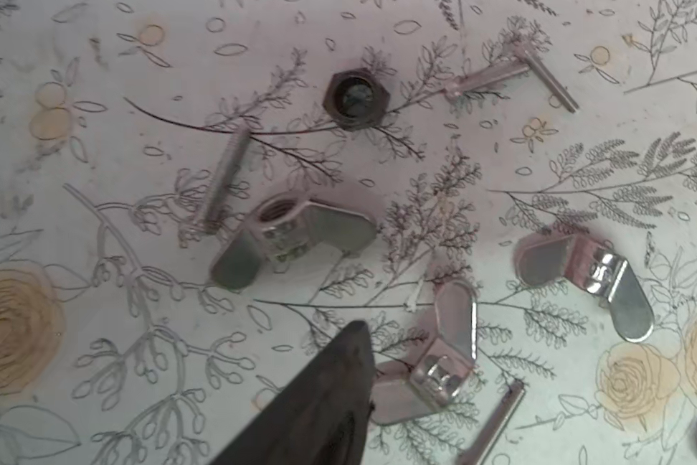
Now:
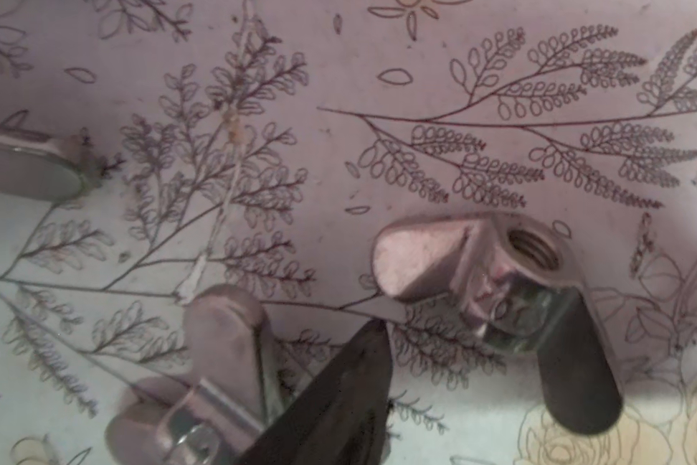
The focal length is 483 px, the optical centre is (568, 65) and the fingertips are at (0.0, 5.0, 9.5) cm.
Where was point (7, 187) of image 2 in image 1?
[335, 240]
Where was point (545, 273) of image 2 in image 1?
[612, 252]
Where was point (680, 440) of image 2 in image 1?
[683, 367]
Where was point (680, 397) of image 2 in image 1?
[679, 338]
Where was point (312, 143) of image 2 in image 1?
[482, 209]
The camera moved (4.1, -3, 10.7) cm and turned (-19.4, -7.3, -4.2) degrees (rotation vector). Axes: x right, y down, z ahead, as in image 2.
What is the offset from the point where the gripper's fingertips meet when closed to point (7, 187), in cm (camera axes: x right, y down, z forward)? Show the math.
Match in image 1: (335, 240)
Lens distortion: small
Without the rotation = (335, 240) rotated by (19.4, 7.3, 4.2) degrees = (412, 52)
Shift in x = 412 − 7 = 405 px
Pixels from centre = 412 − 568 = -156 px
Depth = (focal length × move right − pixels from centre × move ahead) / shift = (483 × 4.1 − (-156) × 10.7) / 405 = (1980.3 − (-1669.2)) / 405 = 3649.5 / 405 = 9.0 cm
Right of the camera ≈ -10.5 cm
Down from the camera ≈ 2.1 cm
From the fingertips = (right, down, depth) − fingertips = (-10.5, 2.1, 9.0) − (0.0, 5.0, 9.5) = (-10.5, -2.9, -0.5) cm
If I closed now, would that point be between the fingertips? no
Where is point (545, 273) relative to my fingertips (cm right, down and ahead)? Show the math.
Match in image 1: (612, 252)
Lens distortion: small
Without the rotation = (612, 252) rotated by (19.4, 7.3, 4.2) degrees = (663, 86)
Shift in y = 86 − 273 = -187 px
Pixels from centre = 86 − 65 = 21 px
Depth = (focal length × move down − pixels from centre × move ahead) / shift = (483 × (-3) − 21 × 10.7) / (-187) = (-1449 − 224.7) / (-187) = -1673.7 / (-187) = 9.0 cm
Right of the camera ≈ -0.4 cm
Down from the camera ≈ 3.6 cm
From the fingertips = (right, down, depth) − fingertips = (-0.4, 3.6, 9.0) − (0.0, 5.0, 9.5) = (-0.4, -1.4, -0.5) cm
If I closed now, would that point be between the fingertips? maybe
